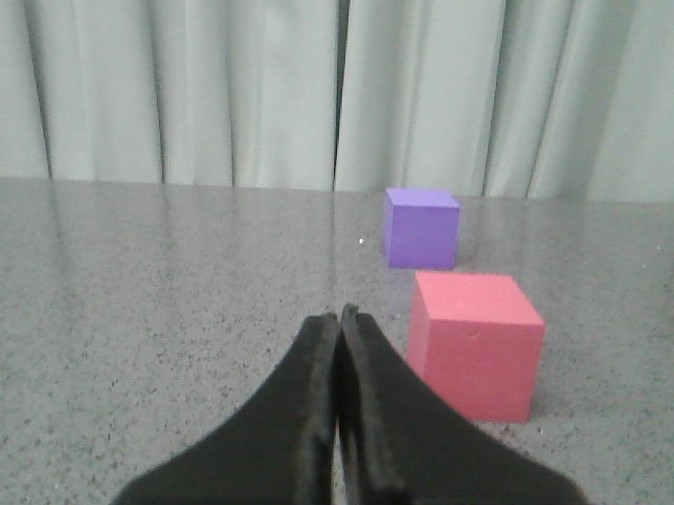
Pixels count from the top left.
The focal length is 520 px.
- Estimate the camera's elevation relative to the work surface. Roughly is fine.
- 185 millimetres
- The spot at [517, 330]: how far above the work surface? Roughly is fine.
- 56 millimetres
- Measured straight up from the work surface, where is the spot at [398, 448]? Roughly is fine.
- 137 millimetres
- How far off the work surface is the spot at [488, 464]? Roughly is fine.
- 138 millimetres
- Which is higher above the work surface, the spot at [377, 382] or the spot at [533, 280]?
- the spot at [377, 382]
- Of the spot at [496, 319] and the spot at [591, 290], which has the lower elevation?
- the spot at [591, 290]
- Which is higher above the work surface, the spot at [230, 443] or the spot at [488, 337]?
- the spot at [230, 443]
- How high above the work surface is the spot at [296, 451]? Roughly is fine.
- 137 millimetres
